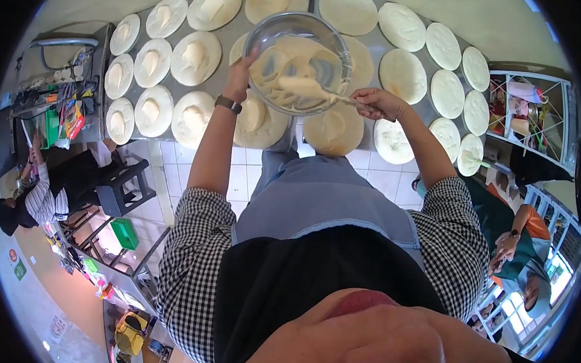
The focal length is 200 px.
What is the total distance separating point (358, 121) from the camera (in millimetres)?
584

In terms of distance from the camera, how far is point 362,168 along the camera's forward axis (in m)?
1.386

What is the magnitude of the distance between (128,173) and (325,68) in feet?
6.024

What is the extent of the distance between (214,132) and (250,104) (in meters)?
0.249

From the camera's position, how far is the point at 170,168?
4.718 feet

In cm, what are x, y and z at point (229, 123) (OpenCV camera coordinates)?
(-11.9, -11.4, 36.7)

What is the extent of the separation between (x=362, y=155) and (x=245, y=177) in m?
0.861

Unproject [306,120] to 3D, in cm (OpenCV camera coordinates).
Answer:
(4.8, -18.8, 59.2)

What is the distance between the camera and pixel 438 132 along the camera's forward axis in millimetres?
584

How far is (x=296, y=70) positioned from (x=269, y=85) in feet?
0.279

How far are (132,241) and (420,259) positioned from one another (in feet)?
8.615

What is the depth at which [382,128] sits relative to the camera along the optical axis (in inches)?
23.38

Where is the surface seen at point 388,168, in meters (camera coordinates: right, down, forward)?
(0.747, -0.098, 1.374)

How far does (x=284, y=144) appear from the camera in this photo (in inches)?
24.92

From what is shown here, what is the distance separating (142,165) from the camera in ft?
4.547

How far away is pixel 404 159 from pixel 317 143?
1.102 ft

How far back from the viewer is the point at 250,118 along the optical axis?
576 millimetres

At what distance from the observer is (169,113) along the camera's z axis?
0.585 metres
